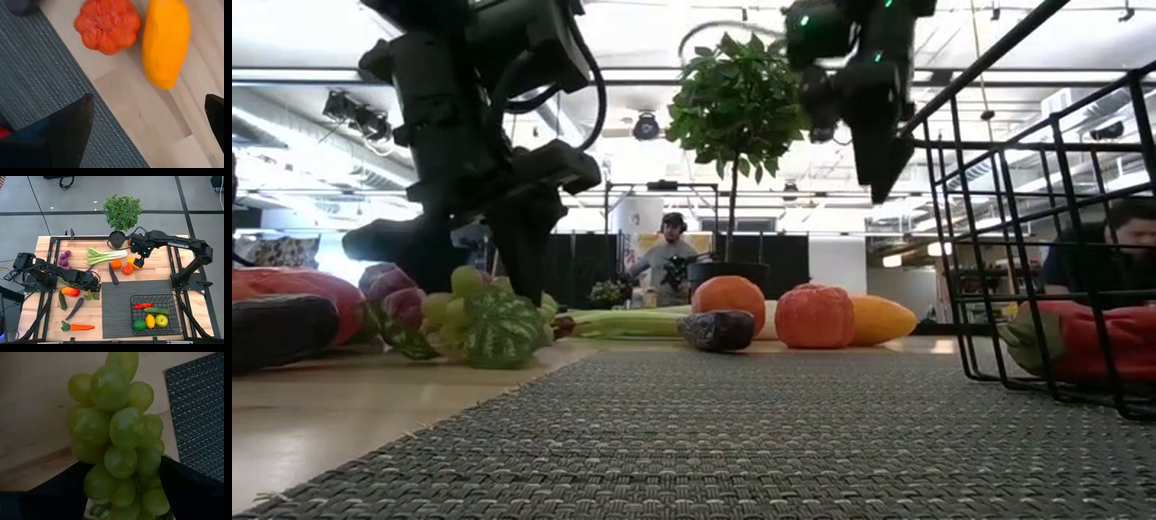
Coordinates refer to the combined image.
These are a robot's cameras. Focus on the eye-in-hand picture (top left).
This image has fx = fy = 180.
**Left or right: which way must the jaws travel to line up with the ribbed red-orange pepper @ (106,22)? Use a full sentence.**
Measured against the claw, the ribbed red-orange pepper @ (106,22) lies left.

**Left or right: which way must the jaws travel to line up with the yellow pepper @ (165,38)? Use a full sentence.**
Measured against the claw, the yellow pepper @ (165,38) lies right.

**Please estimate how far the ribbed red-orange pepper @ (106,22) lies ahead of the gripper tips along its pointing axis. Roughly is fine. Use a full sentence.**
Along where the gripper points, the separation between its tips and the ribbed red-orange pepper @ (106,22) is 11 cm.

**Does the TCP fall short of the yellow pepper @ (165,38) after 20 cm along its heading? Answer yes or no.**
No

